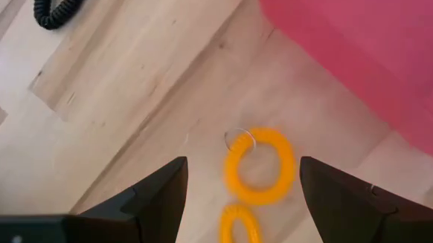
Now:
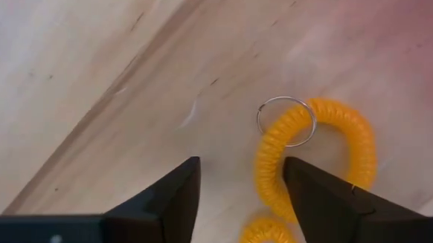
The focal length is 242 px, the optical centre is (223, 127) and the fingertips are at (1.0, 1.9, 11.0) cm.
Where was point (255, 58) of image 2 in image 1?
[220, 106]
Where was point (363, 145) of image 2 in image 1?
[286, 154]
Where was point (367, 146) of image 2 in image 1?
[289, 155]
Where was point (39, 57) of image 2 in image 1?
[97, 113]
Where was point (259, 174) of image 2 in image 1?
[227, 175]
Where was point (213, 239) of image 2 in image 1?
[201, 223]
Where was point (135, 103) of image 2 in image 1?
[152, 136]
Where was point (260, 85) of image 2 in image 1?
[224, 121]
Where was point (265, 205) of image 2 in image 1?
[234, 196]
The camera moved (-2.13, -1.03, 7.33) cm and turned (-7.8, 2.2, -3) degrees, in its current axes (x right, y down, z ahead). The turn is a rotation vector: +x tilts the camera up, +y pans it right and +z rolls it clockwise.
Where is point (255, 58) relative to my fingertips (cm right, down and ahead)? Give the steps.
Same point in image 1: (220, 106)
Lens distortion: small
With the camera's turn undone = (220, 106) rotated by (7.8, -2.2, 3) degrees = (213, 72)
Disparity in x = 213 − 255 = -42 px
Pixels from centre = 213 − 223 = -10 px
Depth = (focal length × move right − pixels from centre × move ahead) ÷ disparity = (242 × (-2.13) − (-10) × 7.33) ÷ (-42) = (-515.46 − (-73.3)) ÷ (-42) = -442.16 ÷ (-42) = 10.5 cm
Right of the camera = (x − centre x) × depth ÷ focal length = (255 − 223) × 10.5 ÷ 242 = 1.4 cm
Down from the camera = (y − centre y) × depth ÷ focal length = (58 − 127) × 10.5 ÷ 242 = -3.0 cm
Offset = (right, down, depth) − fingertips = (1.4, -3.0, 10.5) − (1.0, 1.9, 11.0) = (0.4, -4.9, -0.5) cm
Between the fingers? no
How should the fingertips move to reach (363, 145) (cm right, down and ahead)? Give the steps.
Same point in image 1: (286, 154)
Lens distortion: small
With the camera's turn undone = (286, 154) rotated by (7.8, -2.2, 3) degrees = (275, 124)
Disparity in x = 275 − 363 = -88 px
Pixels from centre = 275 − 223 = 52 px
Depth = (focal length × move right − pixels from centre × move ahead) ÷ disparity = (242 × (-2.13) − 52 × 7.33) ÷ (-88) = (-515.46 − 381.16) ÷ (-88) = -896.62 ÷ (-88) = 10.2 cm
Right of the camera = (x − centre x) × depth ÷ focal length = (363 − 223) × 10.2 ÷ 242 = 5.9 cm
Down from the camera = (y − centre y) × depth ÷ focal length = (145 − 127) × 10.2 ÷ 242 = 0.8 cm
Offset = (right, down, depth) − fingertips = (5.9, 0.8, 10.2) − (1.0, 1.9, 11.0) = (4.9, -1.1, -0.8) cm
Between the fingers? maybe
